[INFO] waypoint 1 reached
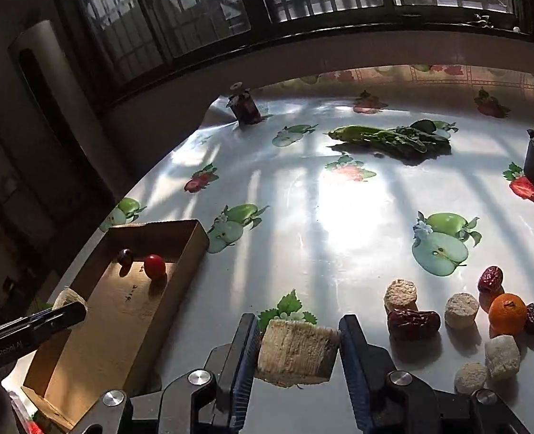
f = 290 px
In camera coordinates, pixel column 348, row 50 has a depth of 1052 mm.
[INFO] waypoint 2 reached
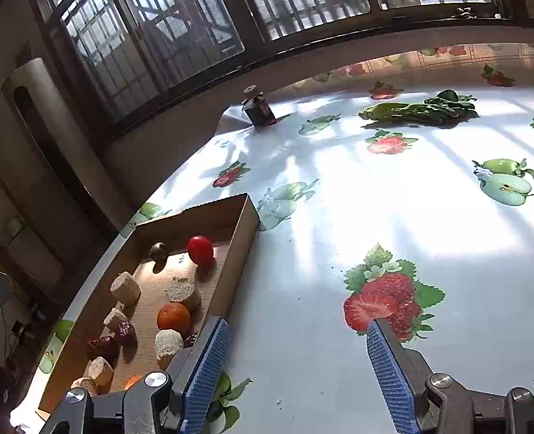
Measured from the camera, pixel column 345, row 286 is 217 mm away.
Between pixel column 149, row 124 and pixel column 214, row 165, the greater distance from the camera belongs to pixel column 149, row 124.
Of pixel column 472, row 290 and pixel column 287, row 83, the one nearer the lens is pixel column 472, row 290.
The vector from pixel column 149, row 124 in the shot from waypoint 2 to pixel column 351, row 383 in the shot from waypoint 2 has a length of 1783 mm.
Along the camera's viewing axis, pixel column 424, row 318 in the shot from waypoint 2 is 166 mm out.
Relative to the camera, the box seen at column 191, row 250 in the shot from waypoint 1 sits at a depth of 337 mm.
